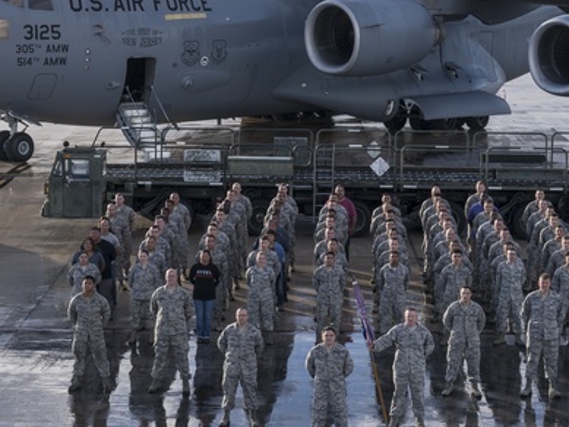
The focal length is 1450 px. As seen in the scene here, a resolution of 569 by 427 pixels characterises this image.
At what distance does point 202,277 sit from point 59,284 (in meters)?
3.42

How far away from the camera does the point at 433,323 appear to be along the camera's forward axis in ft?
54.0

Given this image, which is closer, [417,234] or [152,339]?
[152,339]

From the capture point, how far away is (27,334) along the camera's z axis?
52.5ft

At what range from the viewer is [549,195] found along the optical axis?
21191mm

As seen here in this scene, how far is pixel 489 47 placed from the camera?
3004cm

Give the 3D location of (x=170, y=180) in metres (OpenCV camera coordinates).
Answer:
(-1.67, -0.49, 21.47)

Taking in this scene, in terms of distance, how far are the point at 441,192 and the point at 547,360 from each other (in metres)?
7.56

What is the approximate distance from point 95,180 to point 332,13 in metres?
6.51

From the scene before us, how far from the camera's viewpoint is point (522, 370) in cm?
1444

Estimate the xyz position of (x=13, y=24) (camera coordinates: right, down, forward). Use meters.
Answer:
(-4.40, -3.09, 23.95)

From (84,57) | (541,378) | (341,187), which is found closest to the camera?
(541,378)

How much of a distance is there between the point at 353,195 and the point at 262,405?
8.53 meters

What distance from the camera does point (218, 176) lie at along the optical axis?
846 inches

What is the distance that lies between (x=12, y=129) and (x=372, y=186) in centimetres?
877

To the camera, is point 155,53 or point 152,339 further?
point 155,53

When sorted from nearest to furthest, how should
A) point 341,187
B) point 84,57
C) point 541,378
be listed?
point 541,378, point 341,187, point 84,57

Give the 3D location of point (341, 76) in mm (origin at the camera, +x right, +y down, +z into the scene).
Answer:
(1040, -2494, 26417)

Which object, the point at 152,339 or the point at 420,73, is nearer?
the point at 152,339

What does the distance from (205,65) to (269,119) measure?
231 inches

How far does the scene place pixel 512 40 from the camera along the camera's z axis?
30620mm

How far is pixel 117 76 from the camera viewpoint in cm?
2493

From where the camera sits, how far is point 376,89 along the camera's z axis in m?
27.5
